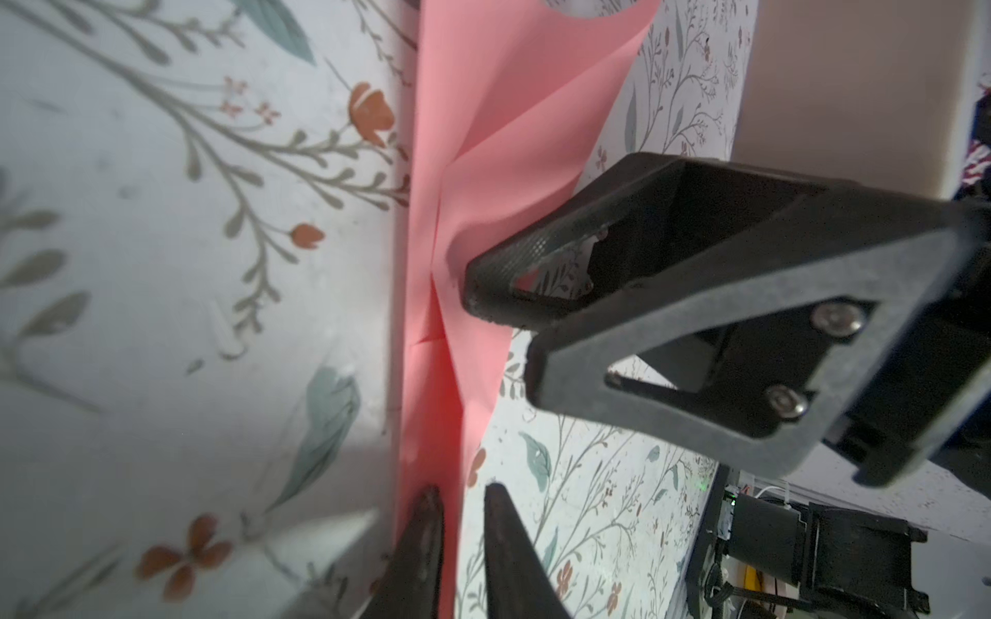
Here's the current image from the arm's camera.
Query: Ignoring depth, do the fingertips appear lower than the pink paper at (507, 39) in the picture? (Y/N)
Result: Y.
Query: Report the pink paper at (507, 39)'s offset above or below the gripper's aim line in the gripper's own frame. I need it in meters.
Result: Move the gripper 0.108 meters up.
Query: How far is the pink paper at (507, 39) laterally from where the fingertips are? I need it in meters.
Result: From here, 0.014 meters to the right.
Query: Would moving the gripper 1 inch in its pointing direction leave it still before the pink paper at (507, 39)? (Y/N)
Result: Y
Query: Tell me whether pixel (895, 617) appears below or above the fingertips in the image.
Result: Pixel (895, 617) appears below the fingertips in the image.
